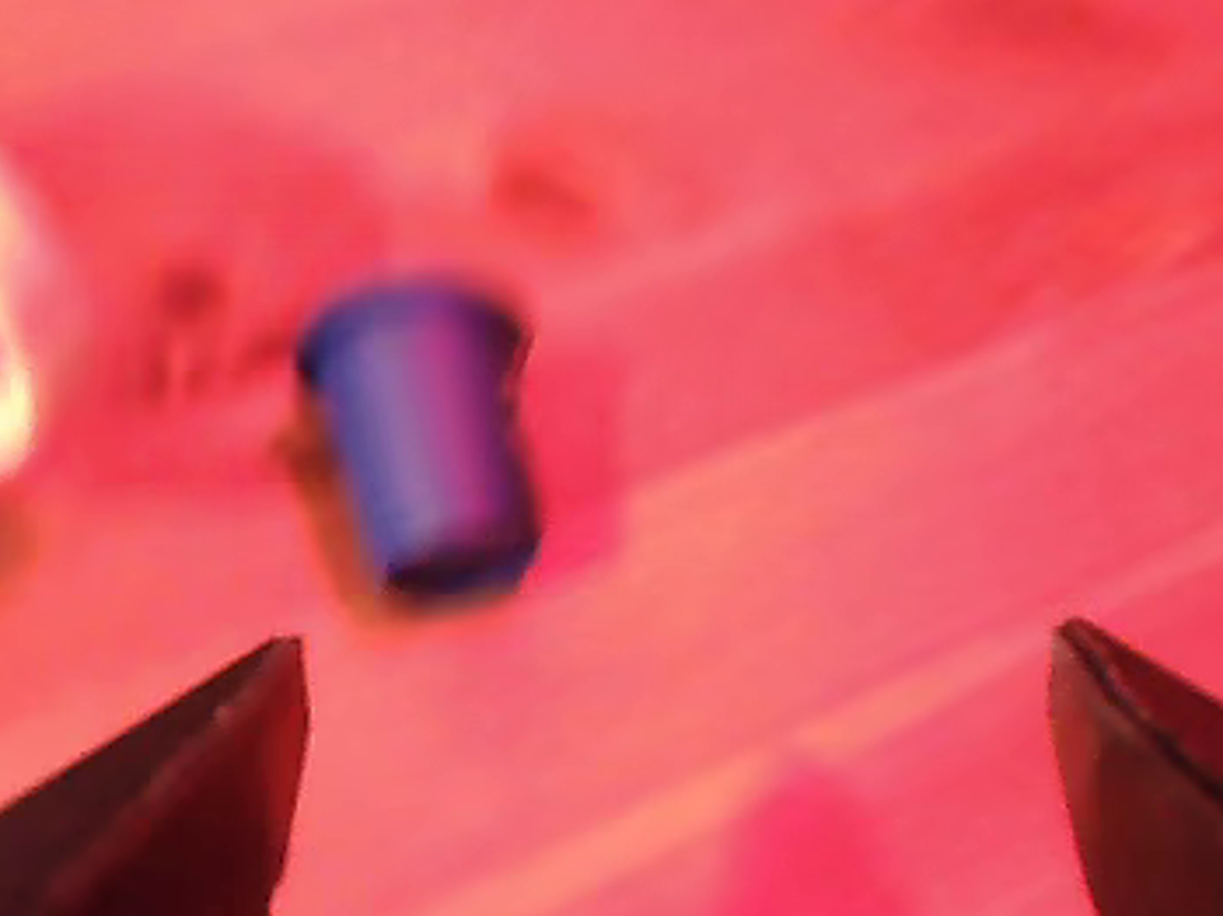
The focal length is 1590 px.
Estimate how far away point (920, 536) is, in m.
0.24
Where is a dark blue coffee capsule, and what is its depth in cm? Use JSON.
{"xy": [407, 365], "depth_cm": 21.9}
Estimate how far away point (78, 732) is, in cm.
20.8
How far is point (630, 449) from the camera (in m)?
0.25
